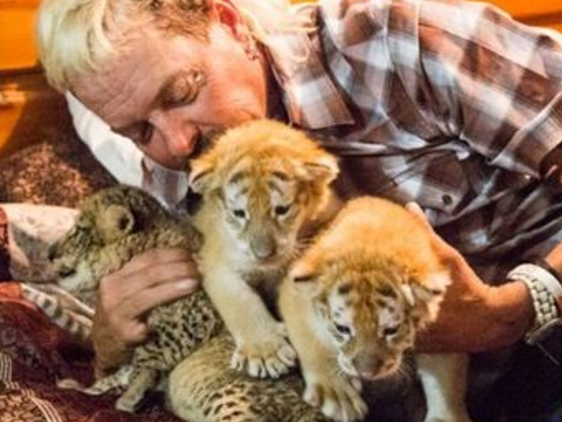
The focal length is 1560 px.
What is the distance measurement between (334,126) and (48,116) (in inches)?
40.6

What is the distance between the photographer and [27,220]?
265 cm

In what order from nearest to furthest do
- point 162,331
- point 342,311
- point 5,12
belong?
1. point 342,311
2. point 162,331
3. point 5,12

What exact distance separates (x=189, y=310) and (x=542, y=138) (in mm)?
563

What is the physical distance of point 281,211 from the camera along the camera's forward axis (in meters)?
2.08

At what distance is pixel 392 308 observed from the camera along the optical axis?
1895 millimetres

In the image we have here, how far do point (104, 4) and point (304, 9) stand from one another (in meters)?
0.34

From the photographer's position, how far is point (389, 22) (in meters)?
2.21

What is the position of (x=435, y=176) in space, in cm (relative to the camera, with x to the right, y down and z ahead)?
(22, -5, 225)

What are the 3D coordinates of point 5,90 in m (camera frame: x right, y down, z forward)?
(-0.55, -0.24, 3.10)

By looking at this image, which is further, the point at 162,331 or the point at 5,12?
the point at 5,12

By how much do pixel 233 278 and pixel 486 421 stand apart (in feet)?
1.38

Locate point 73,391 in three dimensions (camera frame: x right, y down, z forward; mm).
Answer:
(-304, 264, 2290)

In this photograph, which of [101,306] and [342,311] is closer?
[342,311]

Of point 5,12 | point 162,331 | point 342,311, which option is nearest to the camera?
point 342,311

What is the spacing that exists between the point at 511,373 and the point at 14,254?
87cm

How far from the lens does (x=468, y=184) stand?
226cm

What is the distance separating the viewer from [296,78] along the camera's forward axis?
89.3 inches

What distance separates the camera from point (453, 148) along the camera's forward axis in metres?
2.25

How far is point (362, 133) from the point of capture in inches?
89.3

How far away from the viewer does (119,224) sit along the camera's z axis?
236cm

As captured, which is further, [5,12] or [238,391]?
[5,12]

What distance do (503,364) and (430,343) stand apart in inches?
9.3
